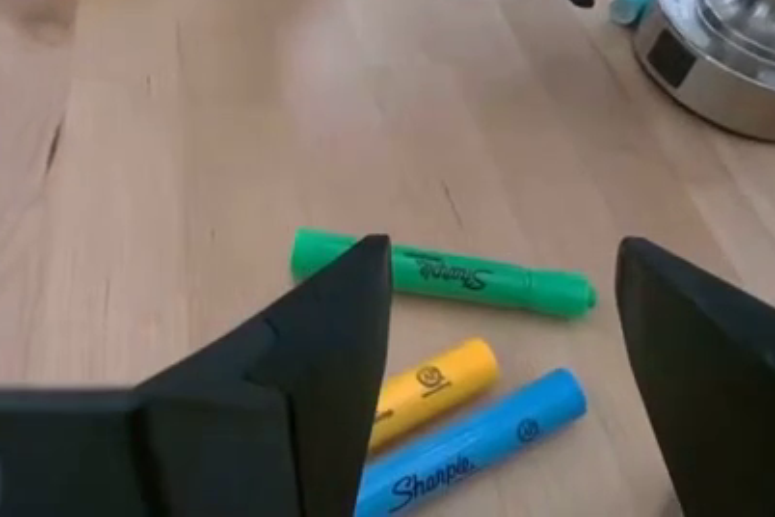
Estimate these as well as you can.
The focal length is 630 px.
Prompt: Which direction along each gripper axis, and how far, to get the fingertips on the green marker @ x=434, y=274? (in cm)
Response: 1.5 cm to the left, 6.7 cm down and 11.8 cm forward

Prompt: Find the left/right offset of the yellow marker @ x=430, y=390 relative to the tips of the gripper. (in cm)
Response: 1.6 cm to the left

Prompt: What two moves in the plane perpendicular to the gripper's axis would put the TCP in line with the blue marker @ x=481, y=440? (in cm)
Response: 0.1 cm to the right and 9.9 cm down

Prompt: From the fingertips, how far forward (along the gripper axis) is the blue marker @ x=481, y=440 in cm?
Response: Roughly 6.6 cm

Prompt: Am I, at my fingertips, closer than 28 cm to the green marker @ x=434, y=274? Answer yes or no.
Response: Yes

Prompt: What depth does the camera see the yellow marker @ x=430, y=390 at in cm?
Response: Roughly 21.3 cm

